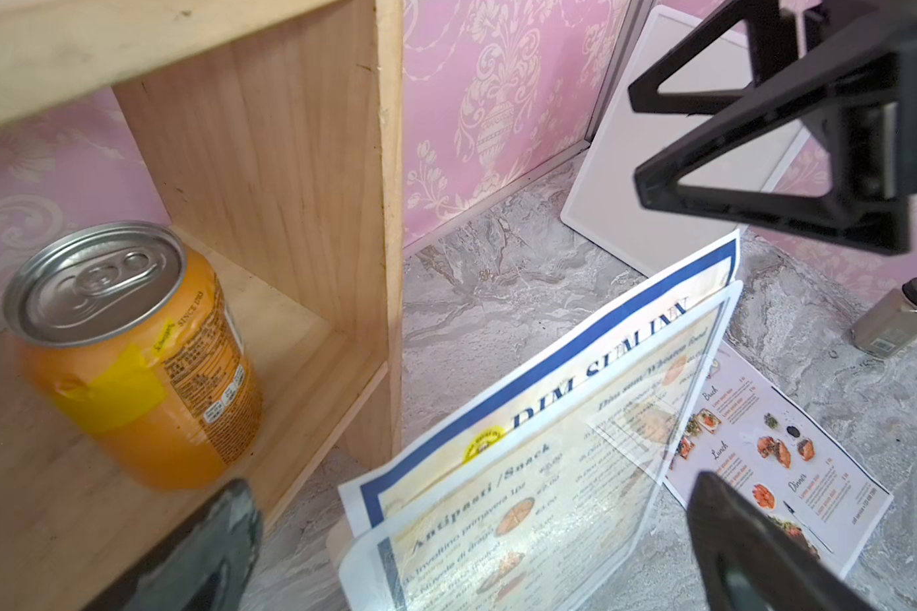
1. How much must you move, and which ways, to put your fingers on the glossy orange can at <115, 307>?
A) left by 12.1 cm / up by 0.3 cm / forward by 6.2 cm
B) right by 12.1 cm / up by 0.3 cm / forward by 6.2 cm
A
